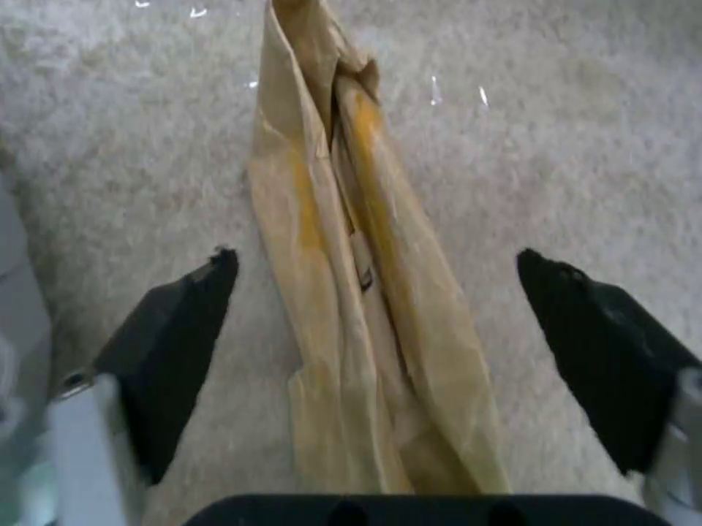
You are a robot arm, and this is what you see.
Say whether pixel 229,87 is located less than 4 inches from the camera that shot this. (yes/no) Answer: No
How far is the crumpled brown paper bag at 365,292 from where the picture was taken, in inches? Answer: Approximately 5.2 inches
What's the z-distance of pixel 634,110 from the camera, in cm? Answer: Approximately 21.4 centimeters
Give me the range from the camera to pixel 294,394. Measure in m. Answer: Approximately 0.149 meters
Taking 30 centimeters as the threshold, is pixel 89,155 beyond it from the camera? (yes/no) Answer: No
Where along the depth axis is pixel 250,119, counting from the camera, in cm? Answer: Approximately 18.6 centimeters
